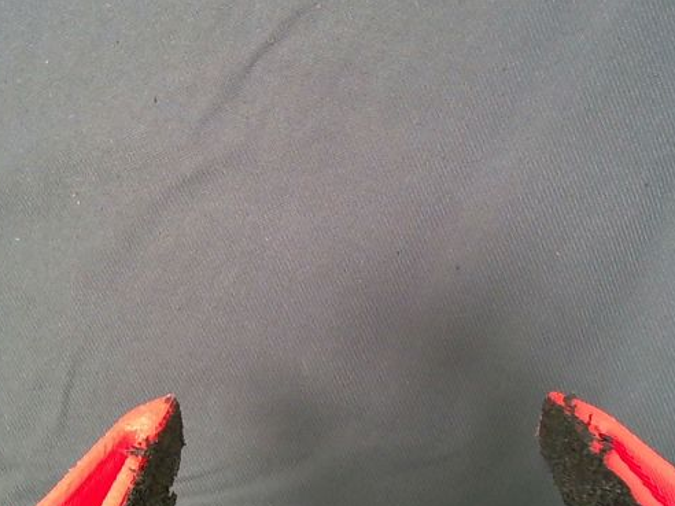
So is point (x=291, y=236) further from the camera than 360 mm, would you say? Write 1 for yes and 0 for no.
0
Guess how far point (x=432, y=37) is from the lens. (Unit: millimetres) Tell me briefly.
It's about 154 mm away.
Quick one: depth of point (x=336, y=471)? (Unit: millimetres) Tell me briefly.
163 mm from the camera.
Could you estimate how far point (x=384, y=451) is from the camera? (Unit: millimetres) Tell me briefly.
Somewhere near 162 mm.
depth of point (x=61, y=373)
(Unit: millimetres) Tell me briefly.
160 mm, roughly.
